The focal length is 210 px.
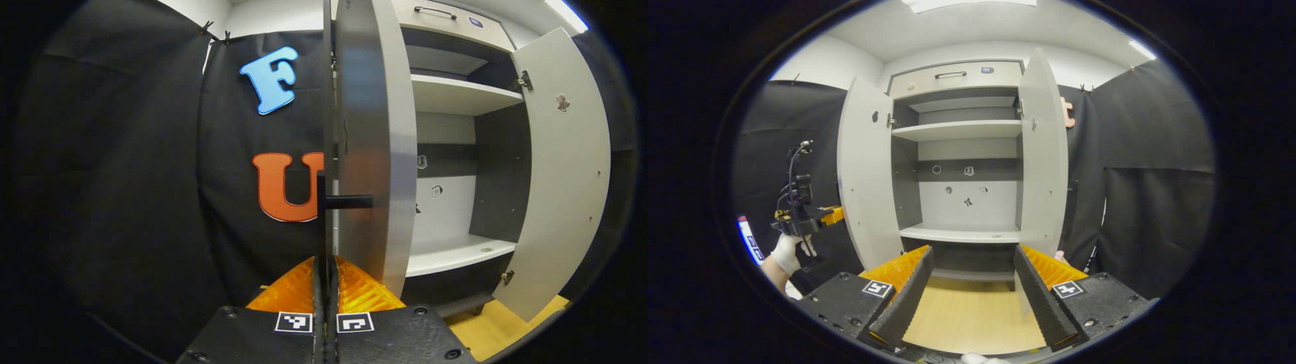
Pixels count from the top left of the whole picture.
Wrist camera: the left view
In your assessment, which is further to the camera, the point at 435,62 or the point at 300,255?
the point at 300,255

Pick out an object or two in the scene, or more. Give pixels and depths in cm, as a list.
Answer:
- dark bar handle (338,200): 13.4 cm

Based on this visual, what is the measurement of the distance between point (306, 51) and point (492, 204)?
3.120 feet

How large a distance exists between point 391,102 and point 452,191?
24.29 inches

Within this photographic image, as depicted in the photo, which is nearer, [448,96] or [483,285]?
[448,96]

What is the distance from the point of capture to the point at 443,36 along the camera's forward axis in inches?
12.10

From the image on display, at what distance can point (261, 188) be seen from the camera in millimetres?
769

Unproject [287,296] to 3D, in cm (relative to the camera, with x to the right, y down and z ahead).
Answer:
(-1.9, 6.8, 9.3)

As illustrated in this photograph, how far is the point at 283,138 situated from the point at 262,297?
727 millimetres

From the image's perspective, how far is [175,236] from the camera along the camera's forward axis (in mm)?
610

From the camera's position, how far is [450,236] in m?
0.59

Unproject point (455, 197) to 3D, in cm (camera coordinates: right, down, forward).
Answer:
(42.3, 6.7, 58.5)

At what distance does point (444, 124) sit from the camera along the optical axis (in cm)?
55.8

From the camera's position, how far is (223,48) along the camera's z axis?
0.73 meters

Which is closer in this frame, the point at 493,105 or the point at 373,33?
the point at 373,33

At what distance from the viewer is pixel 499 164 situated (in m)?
0.44

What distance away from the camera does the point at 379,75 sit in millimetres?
109

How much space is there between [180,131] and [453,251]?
1.00 meters
